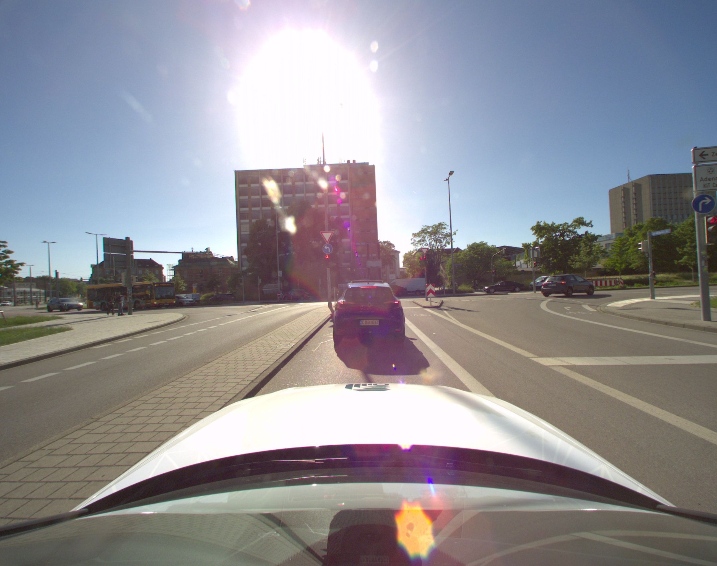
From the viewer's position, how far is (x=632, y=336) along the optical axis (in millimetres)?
6962

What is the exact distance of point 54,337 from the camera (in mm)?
10579

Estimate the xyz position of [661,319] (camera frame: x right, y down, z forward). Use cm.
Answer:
(970, 122, 872)

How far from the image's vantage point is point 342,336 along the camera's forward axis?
6565 millimetres

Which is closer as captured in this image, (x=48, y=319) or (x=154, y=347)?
(x=154, y=347)

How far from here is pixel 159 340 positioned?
8.42m

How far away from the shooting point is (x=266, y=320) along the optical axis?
12080mm

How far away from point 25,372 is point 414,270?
7741 cm

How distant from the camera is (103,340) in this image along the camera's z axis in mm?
8728

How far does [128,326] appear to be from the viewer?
12.7 metres

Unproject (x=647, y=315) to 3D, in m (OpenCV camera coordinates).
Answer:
(10.24, 1.20, 9.67)

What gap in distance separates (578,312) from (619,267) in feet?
170

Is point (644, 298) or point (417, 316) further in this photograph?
point (644, 298)

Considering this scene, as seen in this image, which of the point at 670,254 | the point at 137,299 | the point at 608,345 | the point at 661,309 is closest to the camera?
the point at 608,345

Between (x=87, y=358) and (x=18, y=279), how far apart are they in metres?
18.5

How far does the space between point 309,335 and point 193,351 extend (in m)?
2.83

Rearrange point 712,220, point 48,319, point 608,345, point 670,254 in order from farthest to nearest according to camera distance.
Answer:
point 712,220, point 670,254, point 48,319, point 608,345

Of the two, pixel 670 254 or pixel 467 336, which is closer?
pixel 467 336

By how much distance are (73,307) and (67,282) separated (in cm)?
3172

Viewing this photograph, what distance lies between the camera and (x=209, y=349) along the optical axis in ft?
21.6

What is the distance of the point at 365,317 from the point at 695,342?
7.55 meters

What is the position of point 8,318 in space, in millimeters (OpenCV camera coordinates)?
(-26322, 2744, 19889)

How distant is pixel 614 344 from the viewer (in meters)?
6.18
